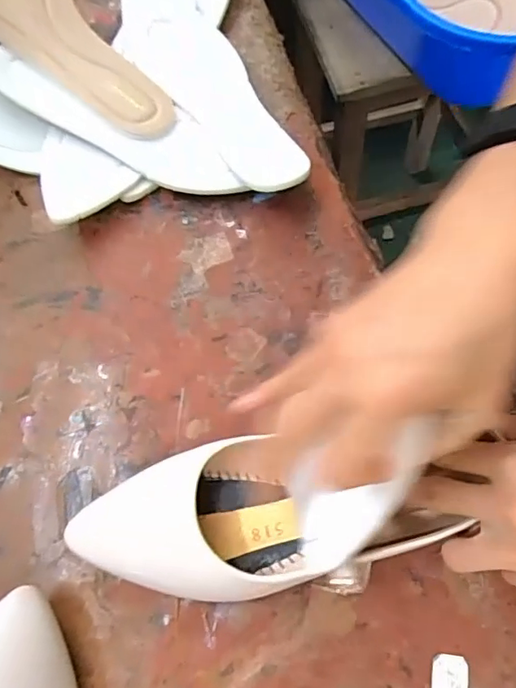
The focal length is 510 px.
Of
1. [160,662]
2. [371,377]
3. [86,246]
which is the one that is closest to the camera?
[371,377]

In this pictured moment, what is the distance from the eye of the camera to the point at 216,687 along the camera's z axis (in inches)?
11.58

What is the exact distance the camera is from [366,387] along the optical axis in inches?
7.61

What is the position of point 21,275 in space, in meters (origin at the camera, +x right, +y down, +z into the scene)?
(-0.181, -0.052, 0.414)

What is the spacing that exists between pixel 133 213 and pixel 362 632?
0.345 meters

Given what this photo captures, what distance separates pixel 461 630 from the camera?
29.3 centimetres

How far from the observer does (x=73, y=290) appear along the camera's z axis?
40.6 centimetres

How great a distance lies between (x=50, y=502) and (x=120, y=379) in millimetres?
93

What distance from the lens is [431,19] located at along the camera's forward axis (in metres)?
0.503

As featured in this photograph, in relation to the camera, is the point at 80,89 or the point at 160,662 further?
the point at 80,89

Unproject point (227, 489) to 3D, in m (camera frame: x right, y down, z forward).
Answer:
(-0.019, 0.096, 0.334)

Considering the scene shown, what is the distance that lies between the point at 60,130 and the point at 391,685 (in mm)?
459

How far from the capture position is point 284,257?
1.302 ft

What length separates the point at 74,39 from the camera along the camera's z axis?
1.441 ft

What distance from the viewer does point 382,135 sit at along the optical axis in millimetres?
1118

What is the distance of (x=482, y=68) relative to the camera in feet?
1.772

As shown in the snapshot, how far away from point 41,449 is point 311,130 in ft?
1.086

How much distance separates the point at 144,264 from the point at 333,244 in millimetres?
146

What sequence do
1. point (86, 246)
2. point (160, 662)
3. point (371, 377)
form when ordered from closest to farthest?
1. point (371, 377)
2. point (160, 662)
3. point (86, 246)

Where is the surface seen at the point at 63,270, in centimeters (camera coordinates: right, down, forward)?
(-14.8, -5.5, 41.2)

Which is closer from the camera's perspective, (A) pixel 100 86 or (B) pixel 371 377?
(B) pixel 371 377

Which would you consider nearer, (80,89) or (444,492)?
(444,492)

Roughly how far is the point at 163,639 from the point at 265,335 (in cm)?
20.7
